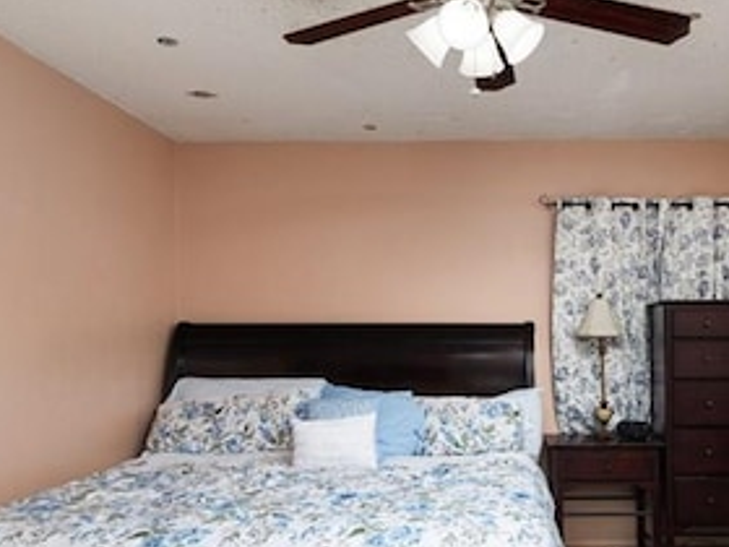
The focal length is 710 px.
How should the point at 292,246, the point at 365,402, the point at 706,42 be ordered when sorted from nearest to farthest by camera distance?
1. the point at 706,42
2. the point at 365,402
3. the point at 292,246

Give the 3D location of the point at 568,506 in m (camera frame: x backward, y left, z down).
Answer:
(-4.01, -1.23, 1.39)

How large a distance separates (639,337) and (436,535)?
2462 mm

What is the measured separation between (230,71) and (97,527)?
6.51 feet

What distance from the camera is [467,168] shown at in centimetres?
431

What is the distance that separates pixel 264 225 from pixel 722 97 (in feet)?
8.74

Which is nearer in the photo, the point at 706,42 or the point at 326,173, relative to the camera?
the point at 706,42

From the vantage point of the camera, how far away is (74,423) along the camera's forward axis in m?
3.46

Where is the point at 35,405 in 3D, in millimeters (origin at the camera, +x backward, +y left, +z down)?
(-3197, 1317, 560)

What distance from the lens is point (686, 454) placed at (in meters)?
3.53

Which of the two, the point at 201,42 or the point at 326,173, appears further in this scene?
the point at 326,173

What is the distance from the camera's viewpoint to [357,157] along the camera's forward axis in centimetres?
443

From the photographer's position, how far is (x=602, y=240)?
4050 mm

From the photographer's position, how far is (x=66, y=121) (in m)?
3.53

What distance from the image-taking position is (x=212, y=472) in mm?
3172

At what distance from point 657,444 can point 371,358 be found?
1.67m

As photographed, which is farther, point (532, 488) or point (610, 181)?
point (610, 181)

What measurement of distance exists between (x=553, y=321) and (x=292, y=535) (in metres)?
2.44

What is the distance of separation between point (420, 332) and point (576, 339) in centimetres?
92

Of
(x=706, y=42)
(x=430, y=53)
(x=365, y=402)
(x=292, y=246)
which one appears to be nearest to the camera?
(x=430, y=53)

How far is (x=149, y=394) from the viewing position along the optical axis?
4.16 metres

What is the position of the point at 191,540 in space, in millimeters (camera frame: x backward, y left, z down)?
(-2106, 476, 771)

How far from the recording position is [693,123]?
379cm
